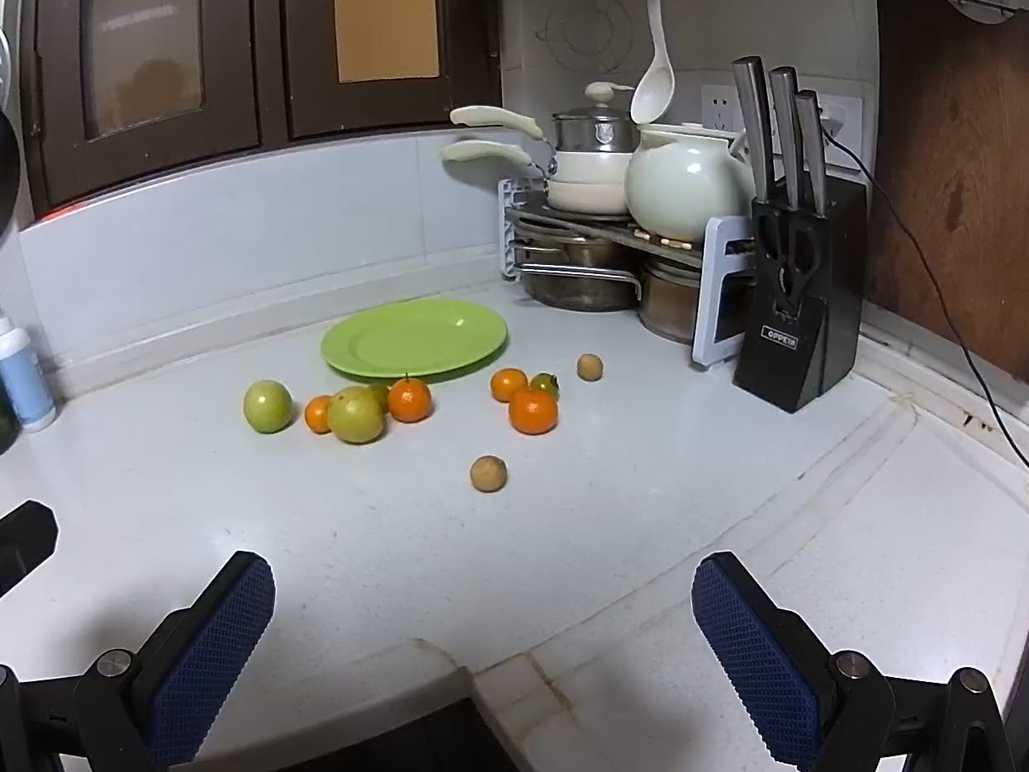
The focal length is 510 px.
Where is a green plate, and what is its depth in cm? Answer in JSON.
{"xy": [433, 336], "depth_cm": 63.0}
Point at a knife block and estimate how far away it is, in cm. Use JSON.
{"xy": [799, 343], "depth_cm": 42.3}
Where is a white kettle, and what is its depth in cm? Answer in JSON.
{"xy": [689, 176], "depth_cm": 46.1}
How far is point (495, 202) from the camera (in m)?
0.784
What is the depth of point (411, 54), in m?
0.676
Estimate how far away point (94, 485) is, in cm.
38.4
